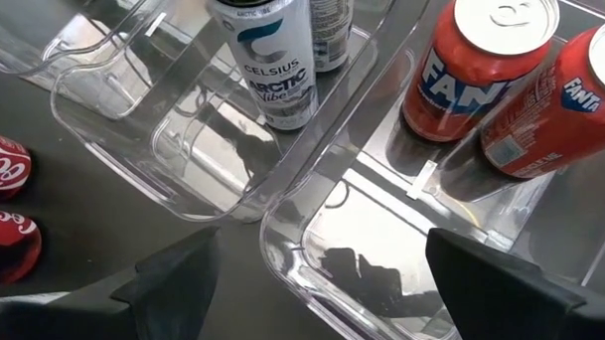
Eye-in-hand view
In this photo, the way the white-labelled can seen at (330, 58) must go, left or right, to reach the red soda can seen at (3, 159) is left.
Sliding the white-labelled can seen at (330, 58) over to the red soda can seen at (3, 159) would move it in the image in this vertical direction: down.
